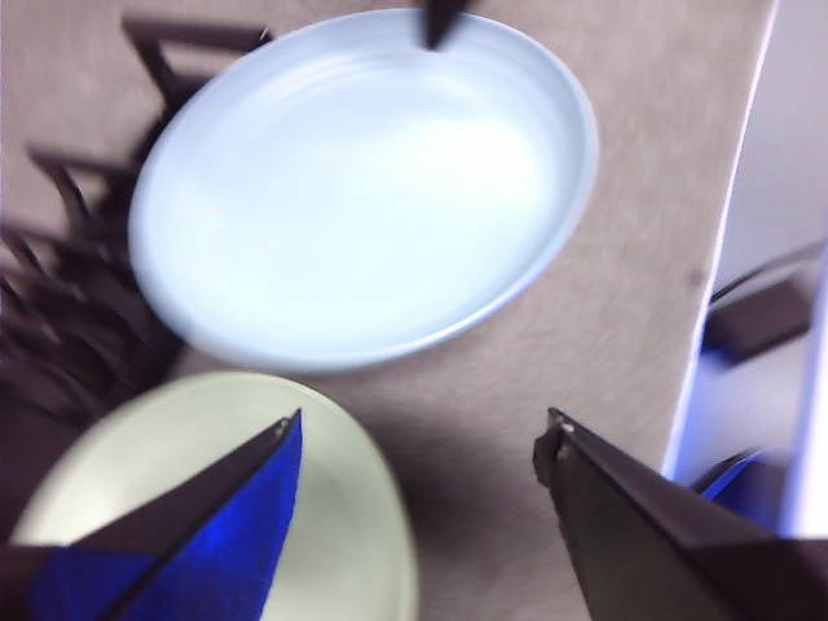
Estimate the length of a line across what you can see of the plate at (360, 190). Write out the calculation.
Real span ≈ 24.5 cm
Opposite edges: (134, 264), (590, 112)
Apparent span = √((590 − 134)² + (264 − 112)²) = 481 px
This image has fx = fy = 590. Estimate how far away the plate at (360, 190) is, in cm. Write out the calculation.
Distance = focal length × real span ÷ apparent span = 590 × 24.5 ÷ 481 = 30.1 cm
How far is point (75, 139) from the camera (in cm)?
47.6
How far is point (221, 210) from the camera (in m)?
0.30
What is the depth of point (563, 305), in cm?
30.3
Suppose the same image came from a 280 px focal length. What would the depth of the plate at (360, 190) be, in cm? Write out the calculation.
Distance = focal length × real span ÷ apparent span = 280 × 24.5 ÷ 481 = 14.3 cm
